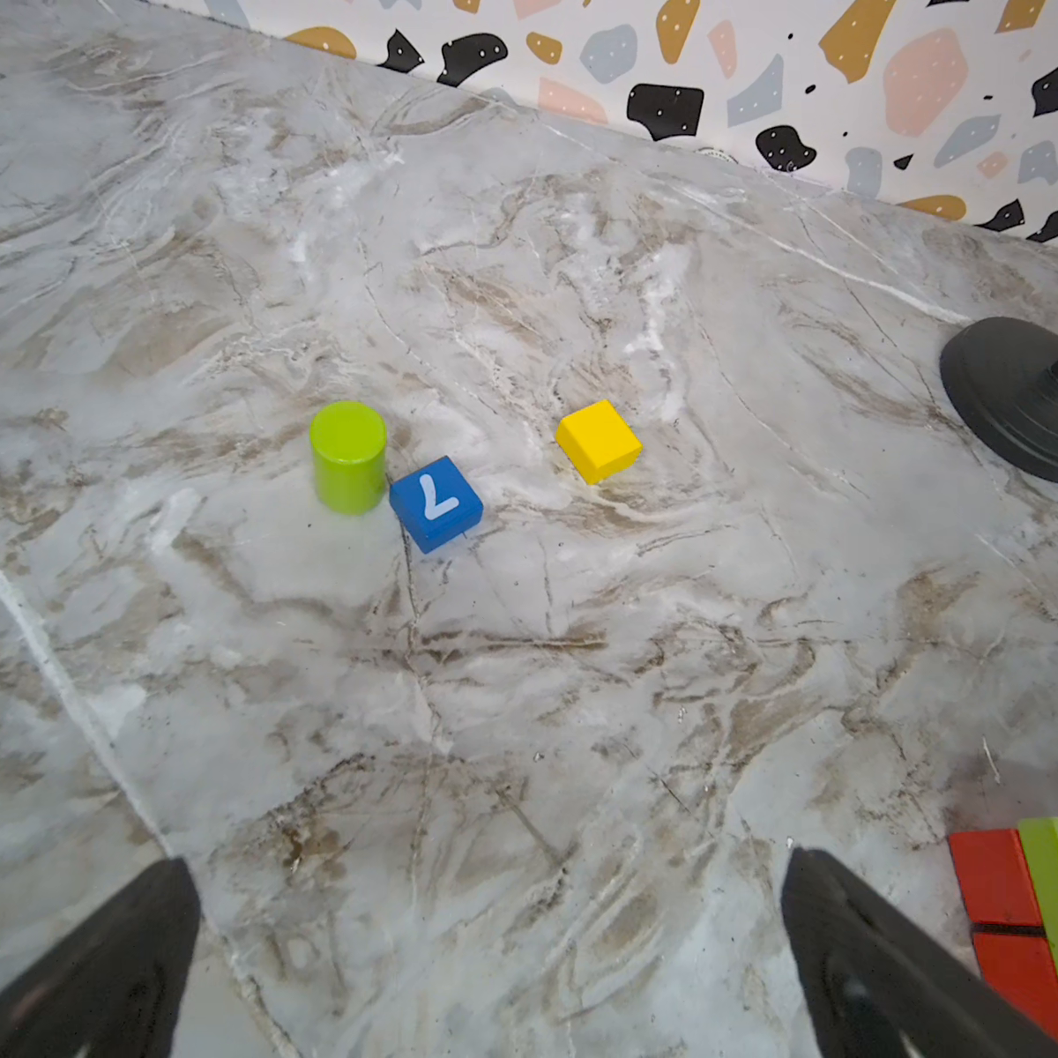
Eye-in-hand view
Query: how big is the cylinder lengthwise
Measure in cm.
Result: 4.5 cm
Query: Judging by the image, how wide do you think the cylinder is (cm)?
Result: 2.8 cm
